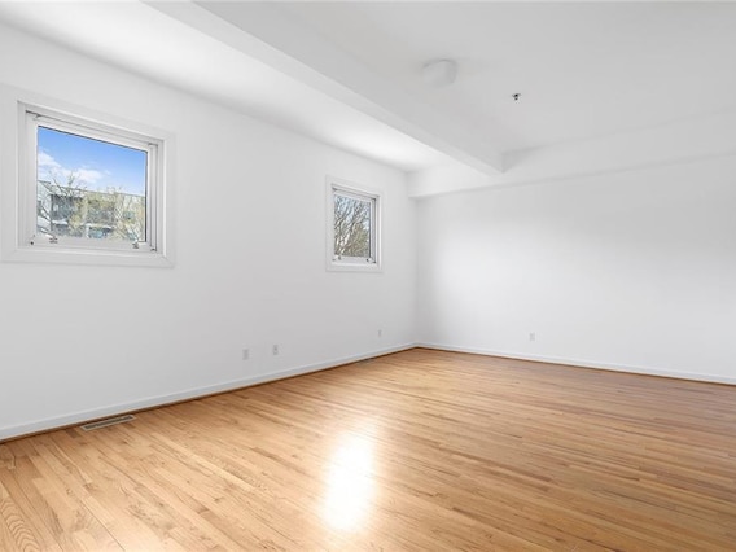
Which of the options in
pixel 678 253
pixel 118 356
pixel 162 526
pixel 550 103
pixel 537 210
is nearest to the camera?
pixel 162 526

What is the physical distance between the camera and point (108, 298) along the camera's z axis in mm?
3183

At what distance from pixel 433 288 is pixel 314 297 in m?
2.48

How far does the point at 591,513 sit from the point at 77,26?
4179mm

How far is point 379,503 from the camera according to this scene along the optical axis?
197 cm

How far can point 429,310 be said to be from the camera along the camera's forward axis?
6.81 meters

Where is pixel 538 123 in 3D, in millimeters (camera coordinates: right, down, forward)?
(1906, -1711, 4613)

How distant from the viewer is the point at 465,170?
608cm

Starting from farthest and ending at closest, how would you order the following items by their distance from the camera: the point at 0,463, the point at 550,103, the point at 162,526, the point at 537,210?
the point at 537,210 → the point at 550,103 → the point at 0,463 → the point at 162,526

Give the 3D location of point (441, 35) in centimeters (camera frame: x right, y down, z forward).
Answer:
(52, -171, 289)

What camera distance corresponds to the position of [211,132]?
392cm

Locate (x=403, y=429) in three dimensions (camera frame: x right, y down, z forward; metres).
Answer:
(0.26, 1.13, 3.00)

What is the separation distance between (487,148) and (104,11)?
165 inches

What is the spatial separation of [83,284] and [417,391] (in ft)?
10.1

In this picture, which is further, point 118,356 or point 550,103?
point 550,103

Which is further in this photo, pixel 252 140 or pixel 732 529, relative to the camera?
pixel 252 140

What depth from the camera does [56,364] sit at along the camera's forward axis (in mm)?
2898

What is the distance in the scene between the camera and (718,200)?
4.59 metres

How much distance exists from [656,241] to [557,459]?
11.9ft

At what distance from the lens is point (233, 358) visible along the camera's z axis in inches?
161

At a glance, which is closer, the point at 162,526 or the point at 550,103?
the point at 162,526

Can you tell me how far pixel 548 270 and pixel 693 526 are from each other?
4149mm

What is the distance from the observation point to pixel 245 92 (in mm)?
3692
